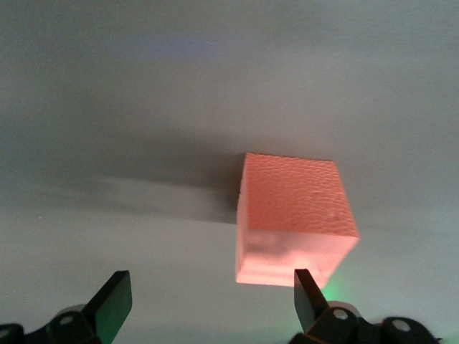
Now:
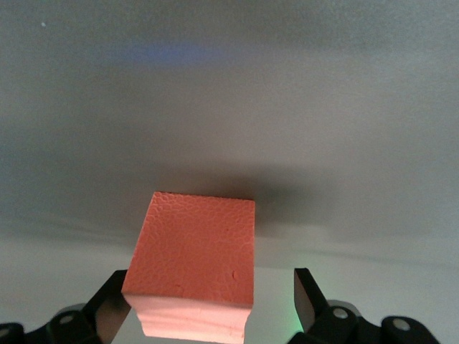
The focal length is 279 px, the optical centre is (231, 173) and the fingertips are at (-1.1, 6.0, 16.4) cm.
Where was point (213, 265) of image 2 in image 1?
[317, 209]
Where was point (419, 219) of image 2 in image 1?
out of view
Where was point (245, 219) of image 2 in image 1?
[331, 175]
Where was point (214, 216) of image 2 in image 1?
[304, 172]
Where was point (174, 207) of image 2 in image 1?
[268, 165]
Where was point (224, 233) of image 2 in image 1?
[317, 186]
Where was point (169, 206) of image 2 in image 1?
[264, 164]
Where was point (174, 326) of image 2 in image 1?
[269, 271]
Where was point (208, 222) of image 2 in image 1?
[301, 177]
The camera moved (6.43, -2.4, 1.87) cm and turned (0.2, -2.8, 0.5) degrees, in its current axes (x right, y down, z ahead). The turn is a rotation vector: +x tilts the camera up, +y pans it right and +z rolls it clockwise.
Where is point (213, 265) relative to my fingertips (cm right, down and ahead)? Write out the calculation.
Match in image 1: (317, 209)
Lens distortion: small
Corrected for the turn = (317, 209) rotated by (-0.2, 2.8, -0.5) degrees = (333, 210)
Disparity in x = 333 - 213 = 120 px
Pixels from centre = 333 - 231 = 102 px
Depth = (focal length * move right - pixels from centre * move ahead) / disparity = (279 * 6.43 - 102 * 1.87) / 120 = (1793.97 - 190.74) / 120 = 1603.23 / 120 = 13.4 cm
Right of the camera = (x - centre x) * depth / focal length = (213 - 231) * 13.4 / 279 = -0.9 cm
Down from the camera = (y - centre y) * depth / focal length = (265 - 173) * 13.4 / 279 = 4.4 cm
From the fingertips = (right, down, depth) - fingertips = (-0.9, 4.4, 13.4) - (-1.1, 6.0, 16.4) = (0.2, -1.6, -3.0) cm
Between the fingers? no
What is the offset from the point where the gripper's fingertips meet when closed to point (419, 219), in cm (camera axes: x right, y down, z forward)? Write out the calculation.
Match in image 1: out of view, so can't triangulate
Depth ≈ 16.5 cm
Right of the camera ≈ 11.3 cm
Down from the camera ≈ 2.8 cm
From the fingertips = (right, down, depth) - fingertips = (11.3, 2.8, 16.5) - (-1.1, 6.0, 16.4) = (12.4, -3.2, 0.1) cm
Between the fingers? no
